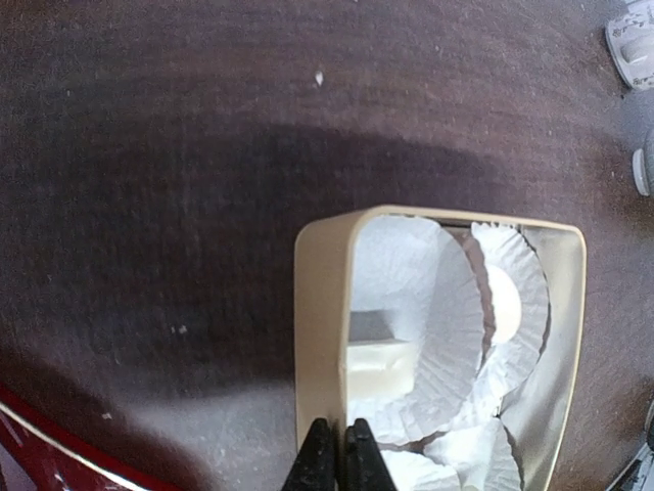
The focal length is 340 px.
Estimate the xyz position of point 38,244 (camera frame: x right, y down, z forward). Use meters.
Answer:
(-0.108, -0.004, 0.092)

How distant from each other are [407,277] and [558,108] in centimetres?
18.5

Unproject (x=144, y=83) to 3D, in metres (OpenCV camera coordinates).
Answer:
(-0.072, -0.065, 0.105)

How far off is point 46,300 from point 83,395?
38 mm

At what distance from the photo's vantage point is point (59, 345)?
9.5 centimetres

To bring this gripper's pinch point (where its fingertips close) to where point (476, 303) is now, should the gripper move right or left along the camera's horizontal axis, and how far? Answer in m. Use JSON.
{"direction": "right", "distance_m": 0.055}

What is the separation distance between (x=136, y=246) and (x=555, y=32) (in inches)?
12.57

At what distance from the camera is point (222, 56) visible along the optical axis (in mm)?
115

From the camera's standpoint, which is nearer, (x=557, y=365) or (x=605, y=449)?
(x=557, y=365)

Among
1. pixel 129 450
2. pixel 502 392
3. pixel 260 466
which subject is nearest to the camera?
pixel 129 450

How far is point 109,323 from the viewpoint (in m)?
0.103

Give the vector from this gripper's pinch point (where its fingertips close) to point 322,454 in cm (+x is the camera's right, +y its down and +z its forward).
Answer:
(-0.4, -0.6, -2.1)

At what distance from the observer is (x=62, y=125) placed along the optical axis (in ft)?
0.307

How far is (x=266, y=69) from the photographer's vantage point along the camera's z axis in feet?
0.400

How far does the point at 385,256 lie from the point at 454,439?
101 millimetres

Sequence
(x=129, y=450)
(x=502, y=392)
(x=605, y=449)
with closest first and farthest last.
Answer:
1. (x=129, y=450)
2. (x=502, y=392)
3. (x=605, y=449)

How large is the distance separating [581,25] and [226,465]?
43.2cm

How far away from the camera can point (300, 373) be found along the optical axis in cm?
12.0

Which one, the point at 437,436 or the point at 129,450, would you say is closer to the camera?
the point at 129,450

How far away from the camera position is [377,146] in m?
0.141

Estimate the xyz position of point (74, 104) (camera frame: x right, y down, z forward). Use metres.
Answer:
(-0.098, -0.057, 0.095)

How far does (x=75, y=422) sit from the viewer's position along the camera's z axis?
0.096 metres

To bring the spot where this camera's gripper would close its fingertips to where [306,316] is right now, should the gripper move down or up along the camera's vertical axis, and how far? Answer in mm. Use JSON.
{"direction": "up", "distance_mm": 33}

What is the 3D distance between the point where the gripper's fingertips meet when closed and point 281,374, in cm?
4.2

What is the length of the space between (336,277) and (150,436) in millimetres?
99

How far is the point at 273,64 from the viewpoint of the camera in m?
0.123

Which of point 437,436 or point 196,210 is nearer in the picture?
point 196,210
